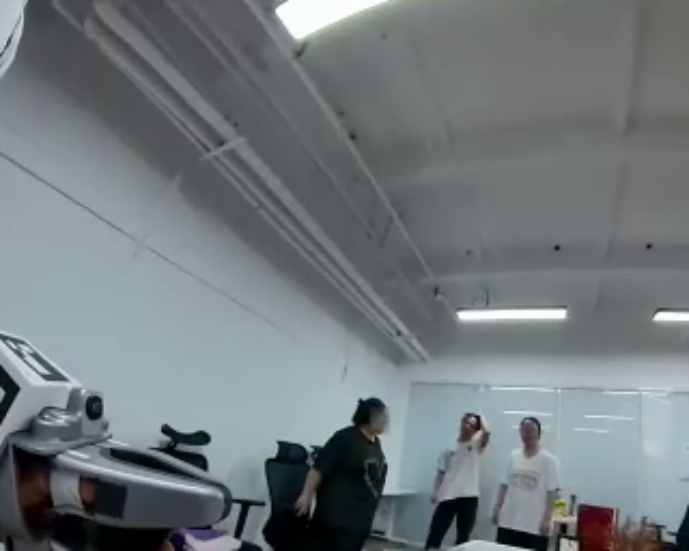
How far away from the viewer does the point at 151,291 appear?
223.6cm

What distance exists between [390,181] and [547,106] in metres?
1.531

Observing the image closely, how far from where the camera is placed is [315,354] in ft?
11.234

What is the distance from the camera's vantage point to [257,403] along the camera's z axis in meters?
2.680

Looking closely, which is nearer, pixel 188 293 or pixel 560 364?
pixel 188 293

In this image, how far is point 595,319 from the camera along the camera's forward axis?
371.9cm

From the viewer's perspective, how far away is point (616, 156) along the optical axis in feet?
7.056

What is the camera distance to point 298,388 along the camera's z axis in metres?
3.093

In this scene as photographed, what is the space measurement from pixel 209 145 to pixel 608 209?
345.9 centimetres

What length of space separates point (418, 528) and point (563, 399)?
8.754 ft

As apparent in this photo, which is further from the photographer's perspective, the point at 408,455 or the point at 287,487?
the point at 408,455

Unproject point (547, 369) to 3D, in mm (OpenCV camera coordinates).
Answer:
(2727, 1146, 3696)

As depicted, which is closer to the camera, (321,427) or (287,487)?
(287,487)

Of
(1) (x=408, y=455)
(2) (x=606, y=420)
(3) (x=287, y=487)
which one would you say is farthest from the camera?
(1) (x=408, y=455)

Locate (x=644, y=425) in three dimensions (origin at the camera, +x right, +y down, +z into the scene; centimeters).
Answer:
(360.6, 158.7, 256.5)

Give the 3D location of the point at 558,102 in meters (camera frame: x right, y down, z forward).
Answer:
(1.522, -1.459, 2.191)

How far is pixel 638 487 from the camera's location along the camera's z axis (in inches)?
86.23

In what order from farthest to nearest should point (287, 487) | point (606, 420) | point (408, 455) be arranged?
point (408, 455)
point (606, 420)
point (287, 487)

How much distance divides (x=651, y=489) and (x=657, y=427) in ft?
2.627

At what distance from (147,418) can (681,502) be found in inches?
209.40

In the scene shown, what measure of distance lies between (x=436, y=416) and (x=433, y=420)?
7.1cm

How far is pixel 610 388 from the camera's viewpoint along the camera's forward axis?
3.073m

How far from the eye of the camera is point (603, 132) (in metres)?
2.184
